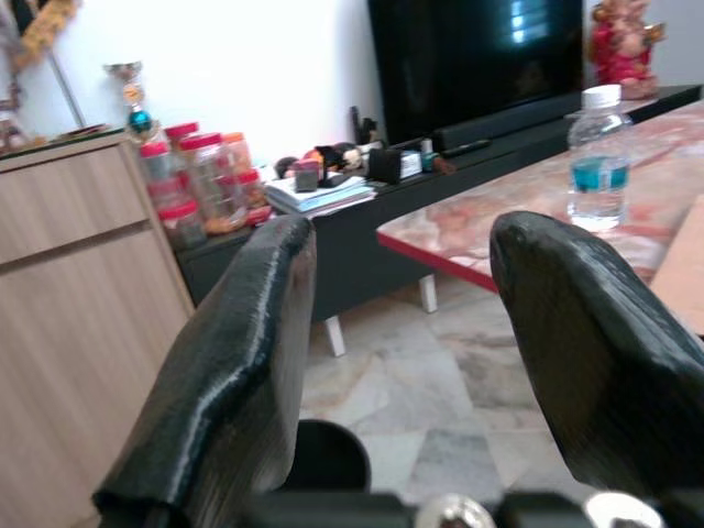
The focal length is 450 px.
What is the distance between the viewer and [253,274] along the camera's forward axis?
0.227ft

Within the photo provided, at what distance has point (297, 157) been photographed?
5.174 ft

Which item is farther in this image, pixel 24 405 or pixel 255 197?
pixel 255 197

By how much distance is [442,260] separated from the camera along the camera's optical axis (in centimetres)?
48.6

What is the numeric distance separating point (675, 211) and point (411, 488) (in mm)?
851

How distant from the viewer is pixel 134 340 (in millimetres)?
986

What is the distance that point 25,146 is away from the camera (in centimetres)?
99.1

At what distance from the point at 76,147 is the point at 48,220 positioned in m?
0.149

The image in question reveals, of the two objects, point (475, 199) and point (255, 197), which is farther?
point (255, 197)

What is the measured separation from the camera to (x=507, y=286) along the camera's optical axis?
0.093 metres

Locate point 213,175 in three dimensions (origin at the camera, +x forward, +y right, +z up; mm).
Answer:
(1189, -353, 223)

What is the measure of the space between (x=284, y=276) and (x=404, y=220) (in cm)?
55.1

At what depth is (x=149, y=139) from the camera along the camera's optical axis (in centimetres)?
133.2

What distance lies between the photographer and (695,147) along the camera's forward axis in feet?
2.093

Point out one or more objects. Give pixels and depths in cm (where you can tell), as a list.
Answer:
- bin [325, 455]
- bottle [596, 160]: 43.5 cm
- bench [484, 226]

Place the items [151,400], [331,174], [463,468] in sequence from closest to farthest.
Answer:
[151,400] → [463,468] → [331,174]

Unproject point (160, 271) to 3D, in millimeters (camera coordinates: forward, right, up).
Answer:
(965, -402, -25)

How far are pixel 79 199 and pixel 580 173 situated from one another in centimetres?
86.2
